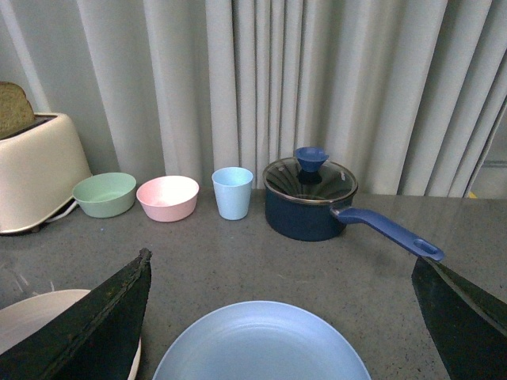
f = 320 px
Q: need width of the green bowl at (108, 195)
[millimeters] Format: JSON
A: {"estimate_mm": 114}
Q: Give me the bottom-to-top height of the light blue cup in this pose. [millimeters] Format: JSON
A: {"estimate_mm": 82}
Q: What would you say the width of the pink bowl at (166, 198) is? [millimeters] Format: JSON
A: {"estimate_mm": 110}
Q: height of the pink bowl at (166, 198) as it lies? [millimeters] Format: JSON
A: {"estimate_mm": 45}
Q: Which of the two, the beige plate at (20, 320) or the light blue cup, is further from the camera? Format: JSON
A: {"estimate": "light blue cup"}
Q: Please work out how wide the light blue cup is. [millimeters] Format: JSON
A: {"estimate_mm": 65}
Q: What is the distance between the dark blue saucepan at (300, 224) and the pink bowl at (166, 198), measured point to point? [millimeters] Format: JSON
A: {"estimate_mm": 290}
